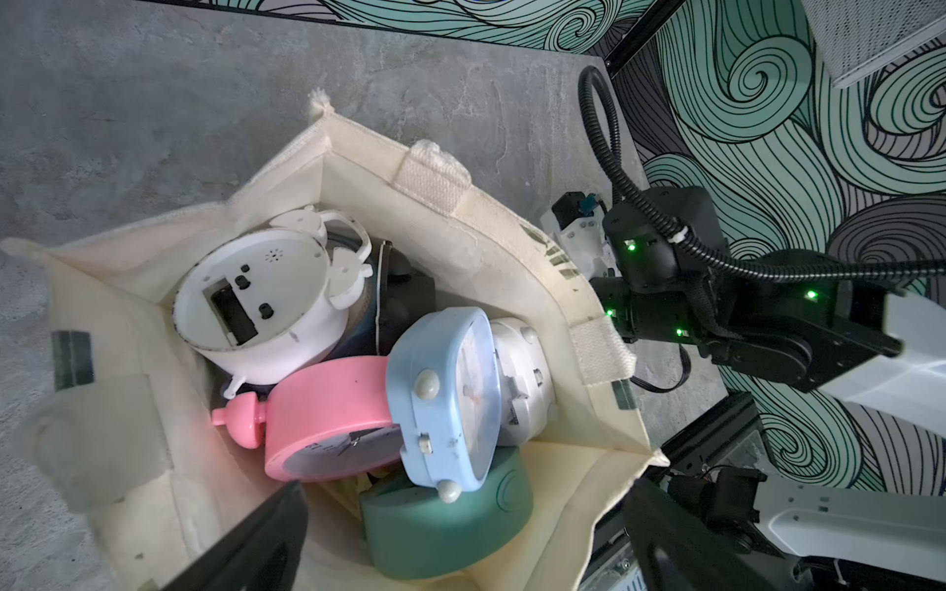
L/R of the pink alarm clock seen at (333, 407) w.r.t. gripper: left
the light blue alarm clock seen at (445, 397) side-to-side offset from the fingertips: left: 0.011m
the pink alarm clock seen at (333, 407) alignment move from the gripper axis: left: 0.074m, then down: 0.044m
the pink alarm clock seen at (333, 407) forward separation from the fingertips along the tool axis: 0.078m
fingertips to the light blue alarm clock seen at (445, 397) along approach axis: 0.067m
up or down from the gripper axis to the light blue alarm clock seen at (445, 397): down
